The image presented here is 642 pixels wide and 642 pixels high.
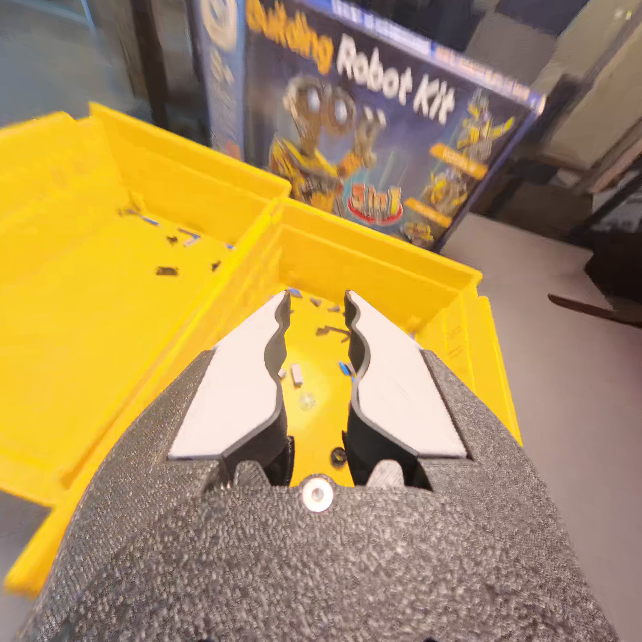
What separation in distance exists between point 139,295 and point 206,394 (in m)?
0.253

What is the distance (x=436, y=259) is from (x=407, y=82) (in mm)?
144

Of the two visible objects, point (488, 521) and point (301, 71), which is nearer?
point (488, 521)

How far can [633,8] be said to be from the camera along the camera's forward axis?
2.419 metres

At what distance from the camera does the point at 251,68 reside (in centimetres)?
26.1

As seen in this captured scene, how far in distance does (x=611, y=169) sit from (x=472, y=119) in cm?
438.1

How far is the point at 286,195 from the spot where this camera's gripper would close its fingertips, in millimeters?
176

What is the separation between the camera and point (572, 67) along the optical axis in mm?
2741

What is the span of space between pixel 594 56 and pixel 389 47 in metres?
4.348

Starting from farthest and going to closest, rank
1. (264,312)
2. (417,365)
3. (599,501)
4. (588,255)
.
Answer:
(588,255) > (599,501) > (264,312) > (417,365)

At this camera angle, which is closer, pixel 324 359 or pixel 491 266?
pixel 324 359

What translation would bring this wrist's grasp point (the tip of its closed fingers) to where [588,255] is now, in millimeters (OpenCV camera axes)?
(455, -96, 305)

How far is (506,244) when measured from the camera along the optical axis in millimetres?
410

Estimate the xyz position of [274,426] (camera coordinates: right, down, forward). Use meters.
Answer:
(-0.012, 0.027, 0.070)

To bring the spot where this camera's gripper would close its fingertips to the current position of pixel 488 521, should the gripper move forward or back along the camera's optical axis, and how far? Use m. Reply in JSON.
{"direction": "back", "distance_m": 0.102}

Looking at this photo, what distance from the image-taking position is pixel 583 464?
220mm

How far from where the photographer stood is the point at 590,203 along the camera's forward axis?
2.843m

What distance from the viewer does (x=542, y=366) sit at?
27.6 centimetres

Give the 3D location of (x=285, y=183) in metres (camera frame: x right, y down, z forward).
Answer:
(-0.036, -0.141, 0.276)

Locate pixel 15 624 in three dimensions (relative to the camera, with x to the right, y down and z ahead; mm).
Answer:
(-163, 162, 144)

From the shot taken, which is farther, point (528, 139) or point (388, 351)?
point (528, 139)

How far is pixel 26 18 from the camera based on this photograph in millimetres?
2321

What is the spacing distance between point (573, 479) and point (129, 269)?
17.64 inches

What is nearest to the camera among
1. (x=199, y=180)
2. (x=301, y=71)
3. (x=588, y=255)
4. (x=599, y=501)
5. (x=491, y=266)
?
(x=599, y=501)

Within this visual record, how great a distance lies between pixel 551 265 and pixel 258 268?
0.439 meters

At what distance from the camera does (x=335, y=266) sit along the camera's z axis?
29.6 centimetres

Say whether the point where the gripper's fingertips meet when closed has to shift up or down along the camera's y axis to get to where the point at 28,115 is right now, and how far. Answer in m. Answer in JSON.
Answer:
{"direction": "up", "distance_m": 1.154}
